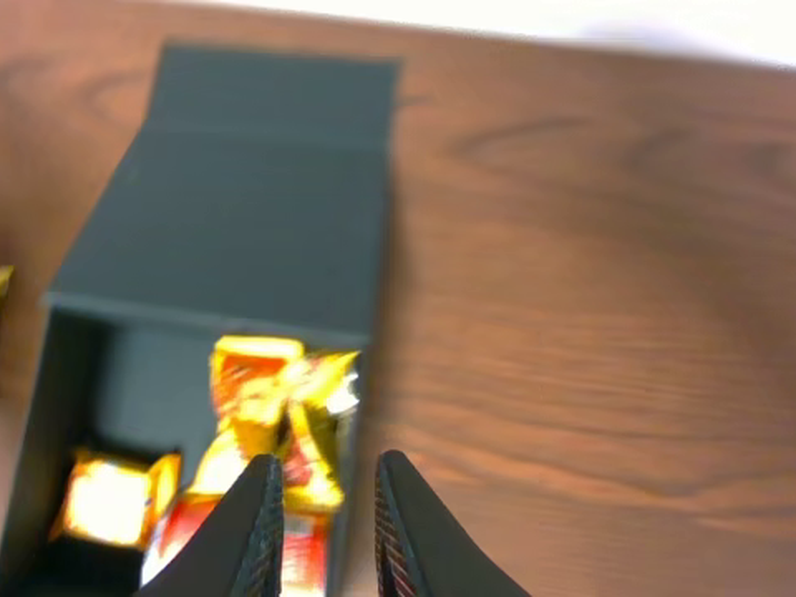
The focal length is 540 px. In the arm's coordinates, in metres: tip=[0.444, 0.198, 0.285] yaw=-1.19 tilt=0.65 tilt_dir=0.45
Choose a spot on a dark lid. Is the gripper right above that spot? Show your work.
Dark lid: at (229, 246)
Spot straight below the gripper: (343, 441)
Gap right in the image ≈ -0.075 m
Gap up in the image ≈ 0.123 m
Image right, in the arm's axes = (cos(yaw), sin(yaw)) = (cos(-1.19), sin(-1.19)) = (0.372, -0.928)
Image up, in the arm's axes = (-sin(yaw), cos(yaw)) = (0.928, 0.372)
Move = gap right * image right + gap up * image up = -0.075 * (0.372, -0.928) + 0.123 * (0.928, 0.372) = (0.086, 0.115) m
Goal = tip + move = (0.444, 0.198) + (0.086, 0.115) = (0.530, 0.313) m
Distance to move = sqrt(0.086^2 + 0.115^2) = 0.144 m
Lined up (within 0.02 m)? 0.144 >= 0.02, so no
